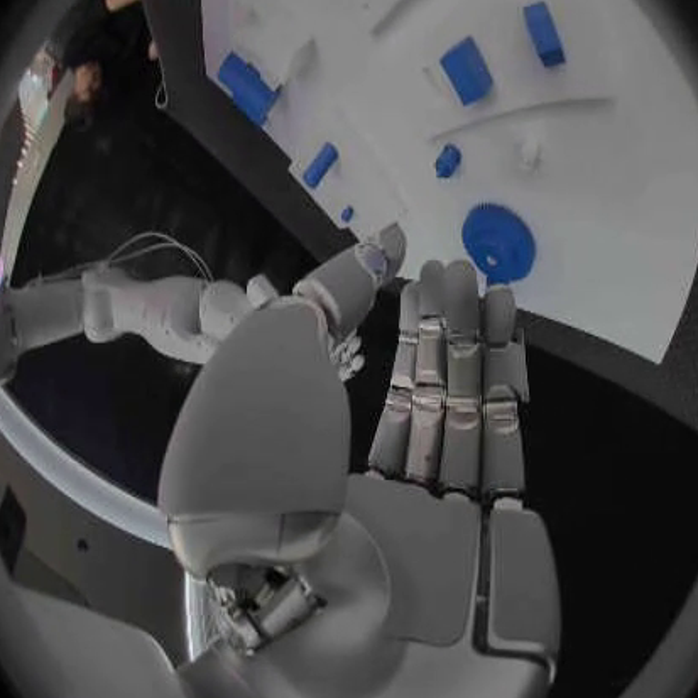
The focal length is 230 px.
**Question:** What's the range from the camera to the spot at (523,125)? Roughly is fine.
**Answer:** 75 millimetres

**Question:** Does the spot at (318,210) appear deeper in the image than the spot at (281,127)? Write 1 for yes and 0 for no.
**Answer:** 1

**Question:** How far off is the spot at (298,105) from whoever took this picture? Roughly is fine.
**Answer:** 171 millimetres

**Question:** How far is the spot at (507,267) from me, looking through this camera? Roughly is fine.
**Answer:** 145 millimetres

